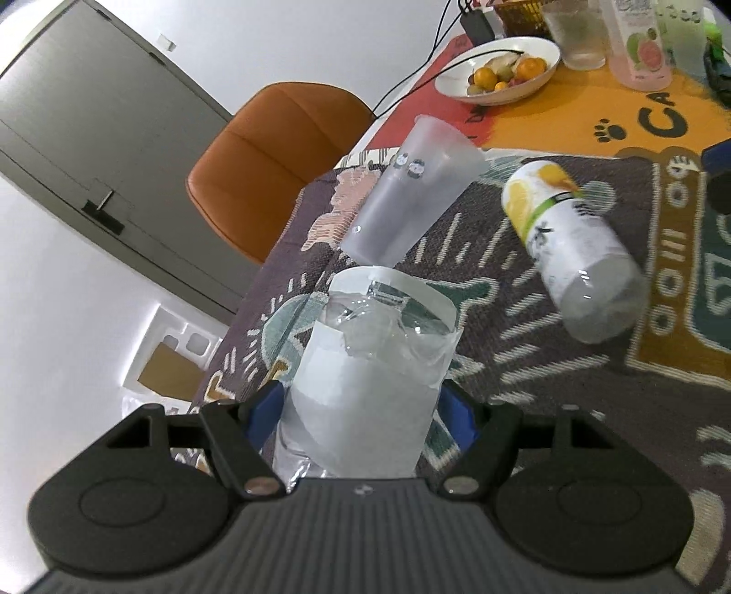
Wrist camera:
I'm wondering whether the cup is less wide than 10 cm.
A. Yes B. No
A.
which one closer to camera, the cup or the lemon bottle?
A. the cup B. the lemon bottle
B.
Tell me the distance from the camera to the woven mat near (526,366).
A. 21.3 cm B. 10.8 cm C. 5.4 cm D. 2.7 cm
A.
